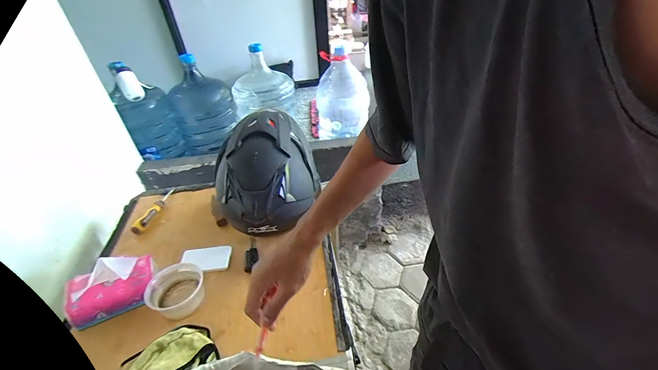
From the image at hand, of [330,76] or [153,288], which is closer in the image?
[153,288]

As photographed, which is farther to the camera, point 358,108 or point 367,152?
point 358,108

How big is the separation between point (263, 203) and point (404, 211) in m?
1.22

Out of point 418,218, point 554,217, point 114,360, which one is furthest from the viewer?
point 418,218

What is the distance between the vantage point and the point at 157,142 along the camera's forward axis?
137.6 cm

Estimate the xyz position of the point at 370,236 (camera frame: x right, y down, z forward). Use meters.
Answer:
(0.231, 0.282, 1.645)

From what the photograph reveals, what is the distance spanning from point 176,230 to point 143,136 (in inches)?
28.20

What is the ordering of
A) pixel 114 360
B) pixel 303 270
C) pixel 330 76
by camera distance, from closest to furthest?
pixel 303 270
pixel 114 360
pixel 330 76

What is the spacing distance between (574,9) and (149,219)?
38.01 inches

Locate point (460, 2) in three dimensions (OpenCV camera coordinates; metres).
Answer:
(0.091, -0.127, 0.208)

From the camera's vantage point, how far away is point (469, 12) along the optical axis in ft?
0.67

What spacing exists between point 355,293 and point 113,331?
3.308ft

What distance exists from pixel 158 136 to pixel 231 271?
3.106ft

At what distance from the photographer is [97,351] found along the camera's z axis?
1.959 feet

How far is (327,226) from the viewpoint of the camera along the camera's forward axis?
439 mm

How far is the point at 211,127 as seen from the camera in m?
1.37

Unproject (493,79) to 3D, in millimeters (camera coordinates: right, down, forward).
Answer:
(111, -71, 201)

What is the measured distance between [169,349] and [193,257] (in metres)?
0.24

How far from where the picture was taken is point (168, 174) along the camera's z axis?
1235 millimetres

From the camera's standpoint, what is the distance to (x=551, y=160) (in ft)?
0.62

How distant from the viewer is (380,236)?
5.402ft

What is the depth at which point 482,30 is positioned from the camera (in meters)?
0.20

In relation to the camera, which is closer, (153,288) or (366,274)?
(153,288)
